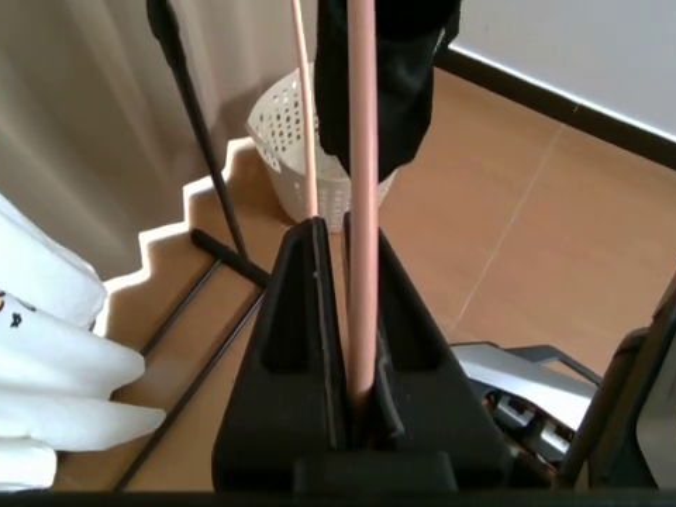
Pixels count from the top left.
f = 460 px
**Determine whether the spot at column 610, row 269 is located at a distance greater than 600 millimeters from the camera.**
Yes.

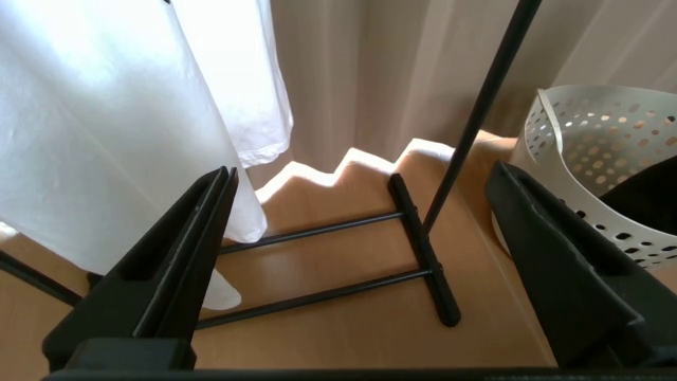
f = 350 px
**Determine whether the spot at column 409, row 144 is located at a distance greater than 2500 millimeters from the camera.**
No.

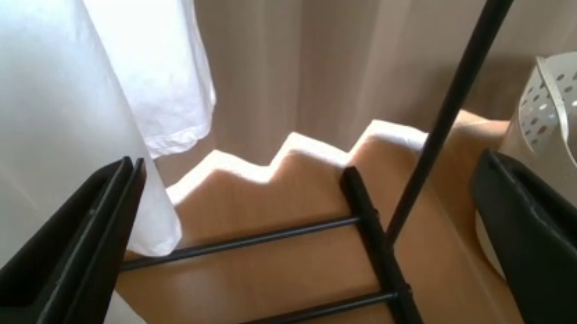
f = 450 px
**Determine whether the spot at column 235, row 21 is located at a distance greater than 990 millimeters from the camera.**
No.

